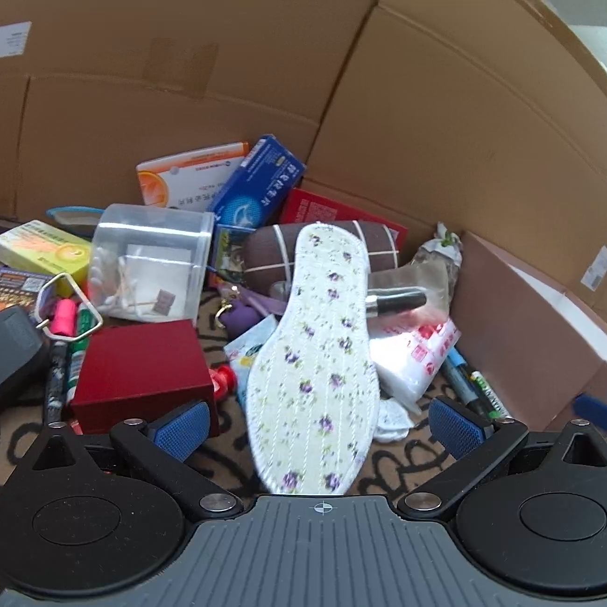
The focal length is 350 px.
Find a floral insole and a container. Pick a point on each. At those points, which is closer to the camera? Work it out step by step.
Floral insole: at (314, 360), depth ≈ 20.4 cm
Container: at (545, 336), depth ≈ 28.7 cm
Depths: 20.4 < 28.7
Closer to the camera: floral insole
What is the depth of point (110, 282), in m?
0.21
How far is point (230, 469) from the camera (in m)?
0.18
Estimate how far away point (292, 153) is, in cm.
34.0
